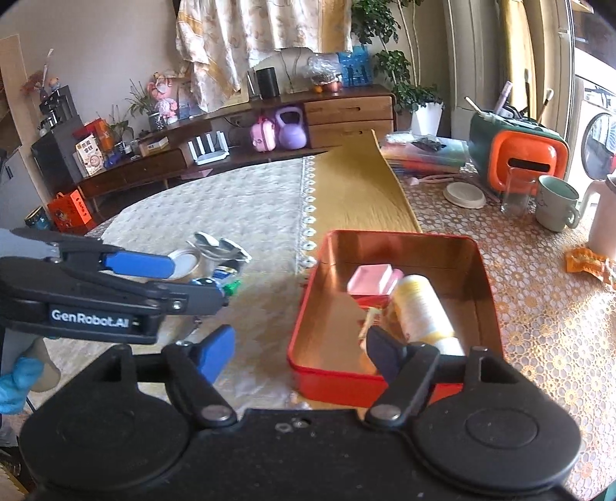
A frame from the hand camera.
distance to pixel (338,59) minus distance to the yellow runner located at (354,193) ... 37.5 in.
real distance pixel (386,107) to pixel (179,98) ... 56.8 in.
